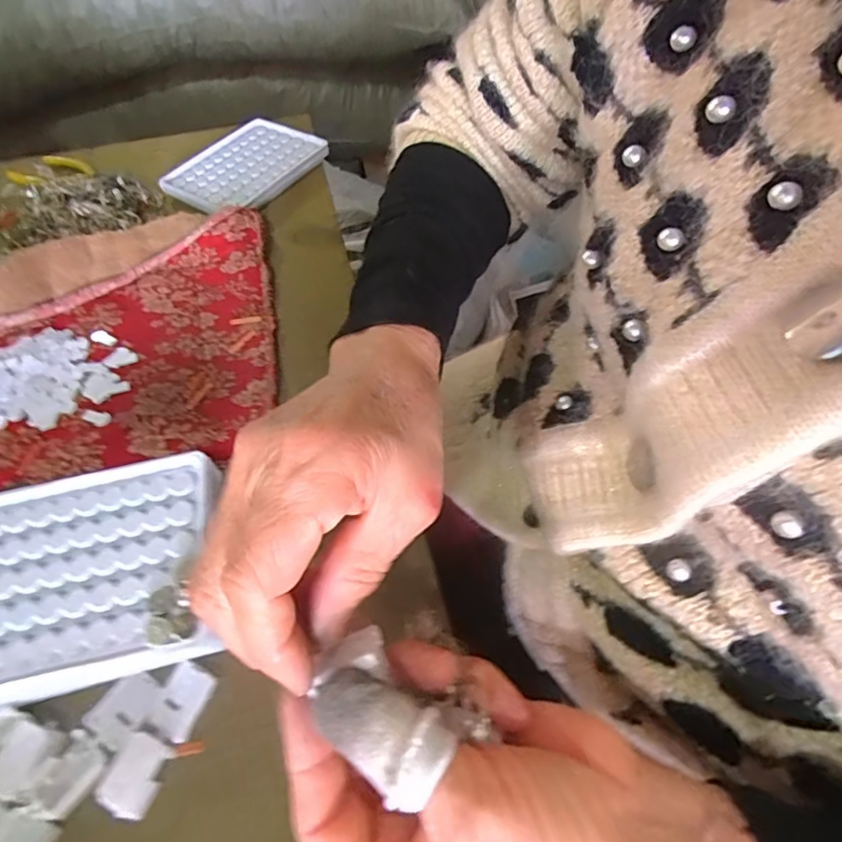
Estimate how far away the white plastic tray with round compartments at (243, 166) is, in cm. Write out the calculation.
Opposite edges: (159, 186), (326, 142)
Real span ≈ 16.2 cm
Span in pixels = √((326 - 159)² + (186 - 142)²) = 173 px
Focal length ≈ 540 px
Depth = focal length · real span / span in pixels = 540 · 16.2 / 173 = 50.6 cm
